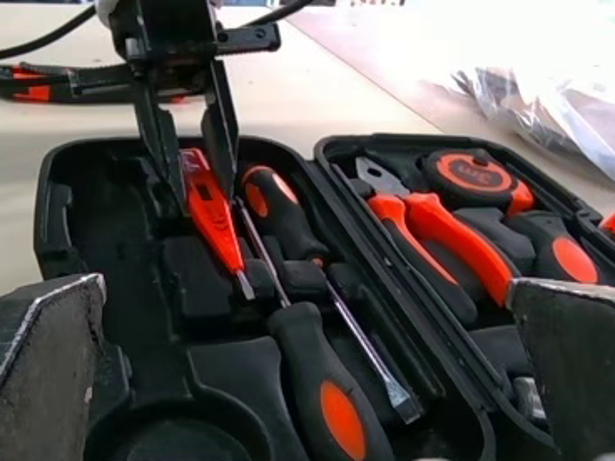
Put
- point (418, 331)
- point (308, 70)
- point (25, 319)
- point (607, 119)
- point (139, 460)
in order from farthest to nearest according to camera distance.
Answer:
point (308, 70) > point (607, 119) > point (418, 331) > point (139, 460) > point (25, 319)

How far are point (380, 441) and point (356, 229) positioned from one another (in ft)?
0.41

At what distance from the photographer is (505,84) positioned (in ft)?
1.80

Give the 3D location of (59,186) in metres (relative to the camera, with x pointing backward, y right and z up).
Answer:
(-0.313, -0.120, 0.022)

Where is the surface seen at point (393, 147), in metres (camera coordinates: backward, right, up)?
(-0.420, 0.053, 0.051)

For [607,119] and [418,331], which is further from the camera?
[607,119]

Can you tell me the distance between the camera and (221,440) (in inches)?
8.47

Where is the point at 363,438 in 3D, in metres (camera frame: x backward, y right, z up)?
(-0.217, 0.019, -0.069)

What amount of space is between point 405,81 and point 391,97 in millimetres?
34

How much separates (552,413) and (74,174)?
29.2 cm

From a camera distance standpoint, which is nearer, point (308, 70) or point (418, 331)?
point (418, 331)

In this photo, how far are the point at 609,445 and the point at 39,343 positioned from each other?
0.07 m

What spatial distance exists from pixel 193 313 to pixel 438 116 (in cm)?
37.5

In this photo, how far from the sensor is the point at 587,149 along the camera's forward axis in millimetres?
483

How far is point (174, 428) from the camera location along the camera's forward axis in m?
0.22

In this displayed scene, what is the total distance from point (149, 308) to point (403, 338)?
0.10 metres

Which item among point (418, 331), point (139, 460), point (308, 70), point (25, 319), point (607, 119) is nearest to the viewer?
point (25, 319)

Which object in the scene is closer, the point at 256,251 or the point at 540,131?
the point at 256,251

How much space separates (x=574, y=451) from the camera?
0.269ft

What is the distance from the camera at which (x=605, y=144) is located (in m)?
0.48

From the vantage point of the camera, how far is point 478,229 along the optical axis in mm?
351

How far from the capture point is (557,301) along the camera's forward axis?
0.09 m

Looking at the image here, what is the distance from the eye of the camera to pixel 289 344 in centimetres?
24.9
